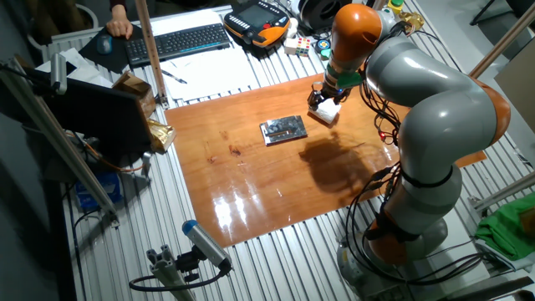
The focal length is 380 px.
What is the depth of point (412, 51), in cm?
83.7
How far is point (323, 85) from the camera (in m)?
1.225
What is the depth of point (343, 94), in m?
1.309
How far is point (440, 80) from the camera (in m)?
0.795
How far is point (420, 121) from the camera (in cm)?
71.7
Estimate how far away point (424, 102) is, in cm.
74.1
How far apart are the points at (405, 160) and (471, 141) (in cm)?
12.5
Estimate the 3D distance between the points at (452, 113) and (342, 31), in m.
0.393
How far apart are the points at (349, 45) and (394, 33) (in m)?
0.120
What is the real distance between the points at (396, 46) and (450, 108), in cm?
22.2
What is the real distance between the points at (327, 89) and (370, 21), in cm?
29.7
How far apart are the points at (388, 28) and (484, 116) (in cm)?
40.7
